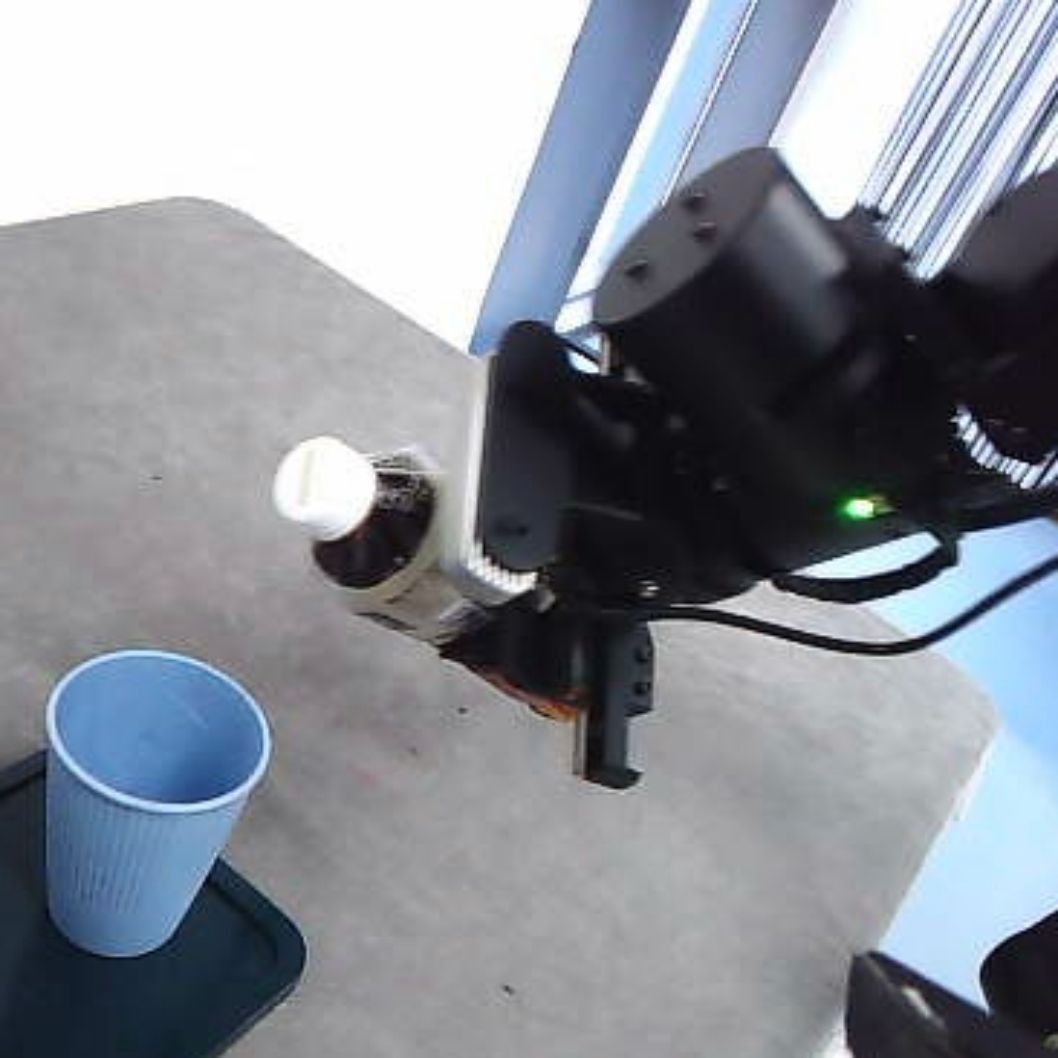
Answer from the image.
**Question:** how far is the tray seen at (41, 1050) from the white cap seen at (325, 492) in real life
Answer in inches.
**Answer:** 10.3 in.

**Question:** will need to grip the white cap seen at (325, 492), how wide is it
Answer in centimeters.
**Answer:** 2.9 cm.

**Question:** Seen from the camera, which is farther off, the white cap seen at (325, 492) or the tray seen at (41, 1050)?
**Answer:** The tray.

